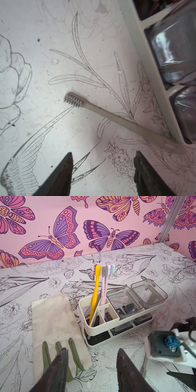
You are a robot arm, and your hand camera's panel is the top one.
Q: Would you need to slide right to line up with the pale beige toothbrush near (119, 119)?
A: Yes
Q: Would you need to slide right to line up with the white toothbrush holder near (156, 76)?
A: Yes
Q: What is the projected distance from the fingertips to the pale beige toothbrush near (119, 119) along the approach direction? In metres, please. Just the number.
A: 0.05
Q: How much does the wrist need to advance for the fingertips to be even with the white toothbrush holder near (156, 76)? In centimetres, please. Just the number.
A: 6
